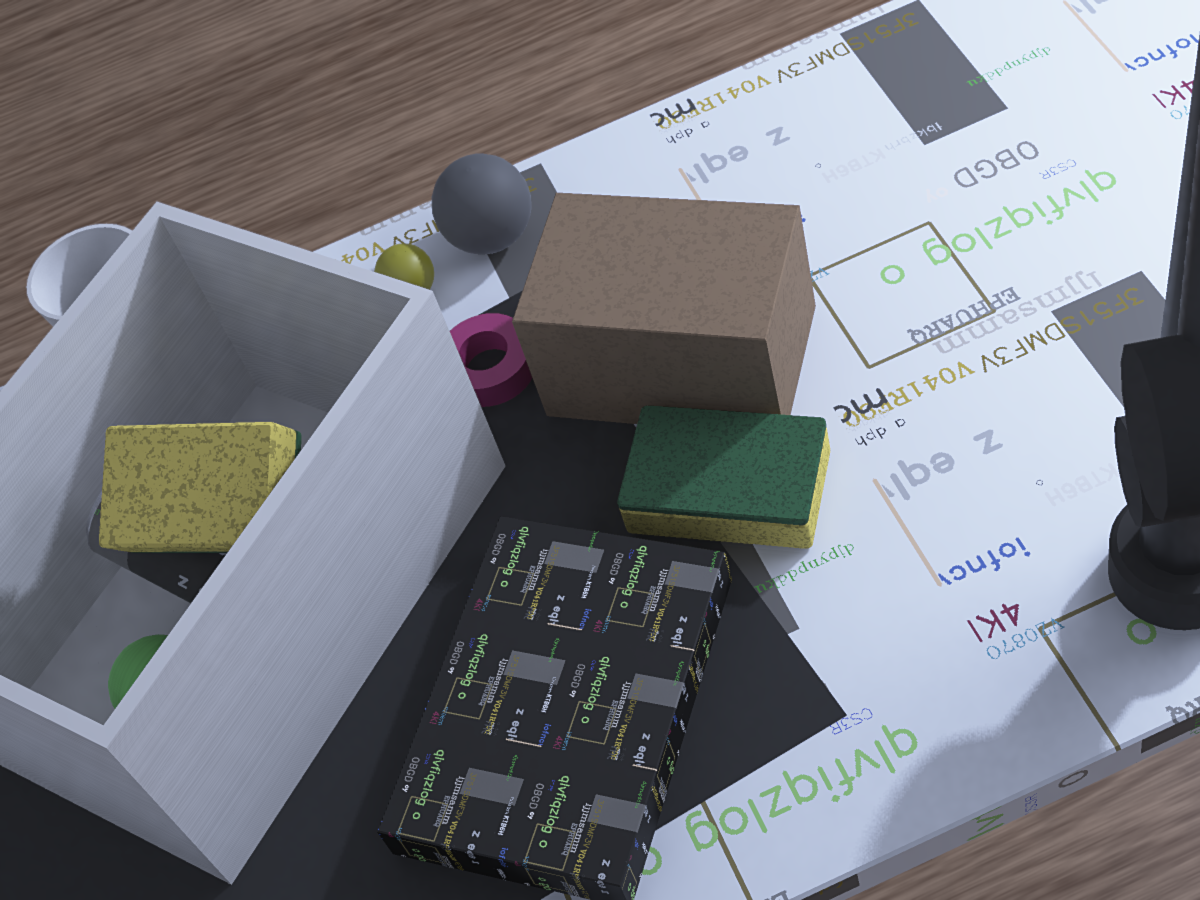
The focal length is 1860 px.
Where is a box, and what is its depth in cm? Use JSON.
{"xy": [666, 306], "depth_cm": 107.6}
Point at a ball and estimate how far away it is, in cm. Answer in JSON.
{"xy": [406, 265], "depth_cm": 121.8}
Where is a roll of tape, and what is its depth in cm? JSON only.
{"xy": [502, 374], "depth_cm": 117.1}
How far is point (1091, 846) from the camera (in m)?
1.638
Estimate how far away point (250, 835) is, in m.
1.026
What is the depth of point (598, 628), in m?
1.036
